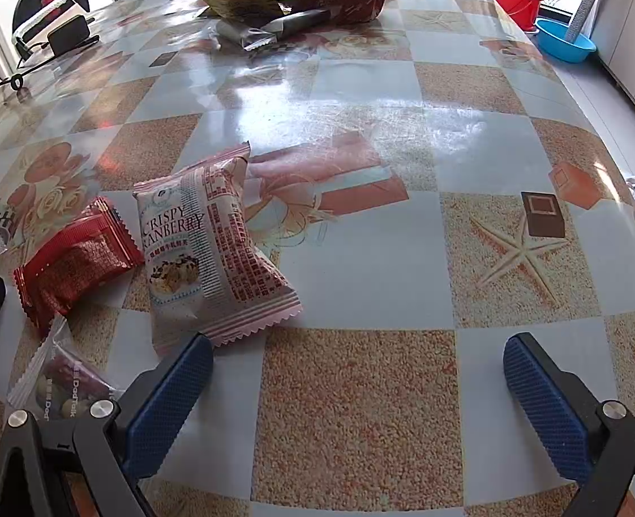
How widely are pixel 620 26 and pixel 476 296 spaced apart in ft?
6.253

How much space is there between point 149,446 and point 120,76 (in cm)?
30.7

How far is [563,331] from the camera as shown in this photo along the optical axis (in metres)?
0.106

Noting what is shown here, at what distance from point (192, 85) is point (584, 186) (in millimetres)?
257

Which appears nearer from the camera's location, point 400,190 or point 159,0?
point 400,190

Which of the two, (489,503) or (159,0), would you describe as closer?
(489,503)

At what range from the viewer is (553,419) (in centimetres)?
6.8

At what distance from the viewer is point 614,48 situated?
0.983 meters

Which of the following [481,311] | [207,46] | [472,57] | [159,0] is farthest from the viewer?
[159,0]

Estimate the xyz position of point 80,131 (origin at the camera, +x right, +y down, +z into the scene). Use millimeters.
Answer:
(-186, -91, 209)

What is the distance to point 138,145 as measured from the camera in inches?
7.34

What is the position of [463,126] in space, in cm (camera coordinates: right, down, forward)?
(7.9, -7.2, 16.9)

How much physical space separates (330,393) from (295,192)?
0.286 feet

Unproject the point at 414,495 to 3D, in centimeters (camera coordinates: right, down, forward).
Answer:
(2.7, 7.4, 8.7)

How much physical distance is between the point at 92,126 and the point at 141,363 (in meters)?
0.192

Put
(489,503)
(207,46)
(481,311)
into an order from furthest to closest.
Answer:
(207,46)
(481,311)
(489,503)

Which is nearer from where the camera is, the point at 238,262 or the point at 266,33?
the point at 238,262

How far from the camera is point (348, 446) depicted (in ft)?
0.324

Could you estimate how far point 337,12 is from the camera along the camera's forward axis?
10.00 inches

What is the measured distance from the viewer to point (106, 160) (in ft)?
0.602

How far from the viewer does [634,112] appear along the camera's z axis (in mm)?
976

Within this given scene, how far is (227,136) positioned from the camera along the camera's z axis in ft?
0.590
